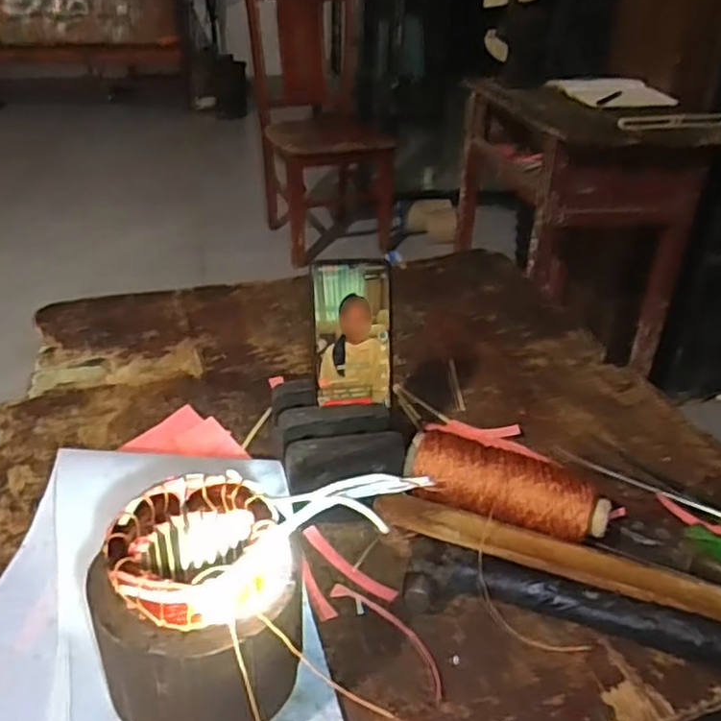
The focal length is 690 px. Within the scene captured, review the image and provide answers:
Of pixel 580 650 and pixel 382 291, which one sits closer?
pixel 580 650

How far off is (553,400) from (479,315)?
0.195 m

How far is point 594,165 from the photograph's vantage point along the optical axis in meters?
1.304

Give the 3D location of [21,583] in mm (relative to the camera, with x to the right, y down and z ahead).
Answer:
(-265, 174, 544)

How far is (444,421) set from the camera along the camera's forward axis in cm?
75.0

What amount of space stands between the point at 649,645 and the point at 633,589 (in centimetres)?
4.0

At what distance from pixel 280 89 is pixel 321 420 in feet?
7.145

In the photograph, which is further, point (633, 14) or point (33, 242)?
point (33, 242)

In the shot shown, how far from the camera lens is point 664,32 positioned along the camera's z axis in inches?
58.78

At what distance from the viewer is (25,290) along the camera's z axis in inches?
81.55

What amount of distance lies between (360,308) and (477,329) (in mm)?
318

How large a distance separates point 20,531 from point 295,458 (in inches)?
9.63

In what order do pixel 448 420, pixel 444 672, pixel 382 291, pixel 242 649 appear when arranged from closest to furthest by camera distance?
pixel 242 649
pixel 444 672
pixel 382 291
pixel 448 420

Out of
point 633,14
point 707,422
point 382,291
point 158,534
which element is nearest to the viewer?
point 158,534

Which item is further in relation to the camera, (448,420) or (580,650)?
(448,420)

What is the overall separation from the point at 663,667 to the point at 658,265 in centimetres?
121.3

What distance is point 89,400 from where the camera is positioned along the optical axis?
74.3 cm

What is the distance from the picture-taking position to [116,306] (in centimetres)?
91.9

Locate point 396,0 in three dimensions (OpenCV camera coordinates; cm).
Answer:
(13.3, -131.0, 246.6)

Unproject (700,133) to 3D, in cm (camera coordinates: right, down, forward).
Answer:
(61.9, -41.3, 124.6)

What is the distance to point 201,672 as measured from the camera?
0.379 m

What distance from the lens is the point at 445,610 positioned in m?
0.549

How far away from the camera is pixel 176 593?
379 millimetres
